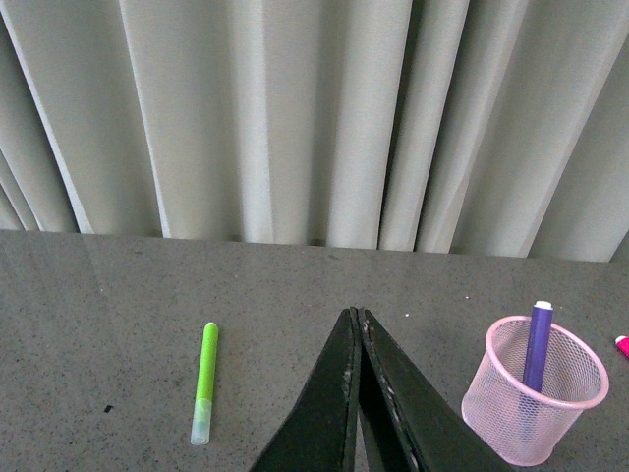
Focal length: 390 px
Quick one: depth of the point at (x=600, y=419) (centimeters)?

37.8

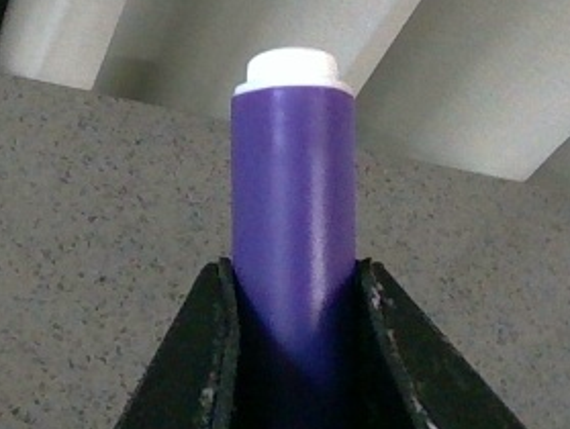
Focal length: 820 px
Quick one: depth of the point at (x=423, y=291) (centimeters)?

37.9

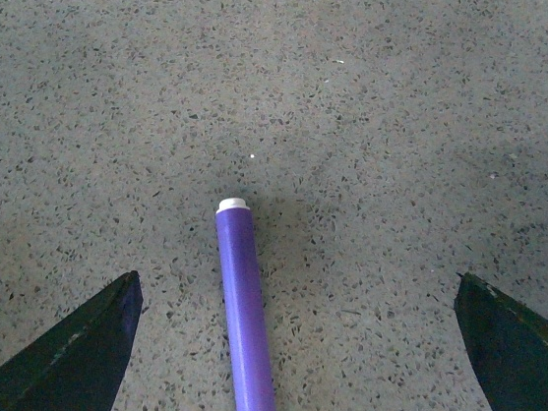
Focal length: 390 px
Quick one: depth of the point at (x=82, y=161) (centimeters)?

18.1

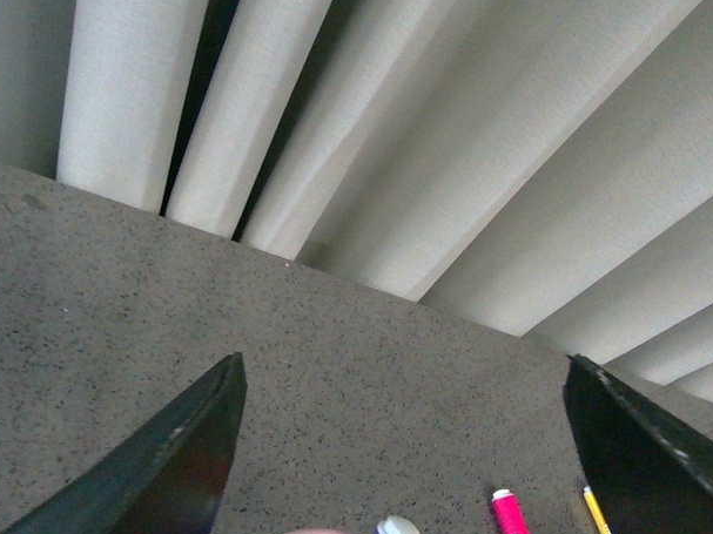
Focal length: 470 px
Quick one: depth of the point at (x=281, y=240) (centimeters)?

37.1

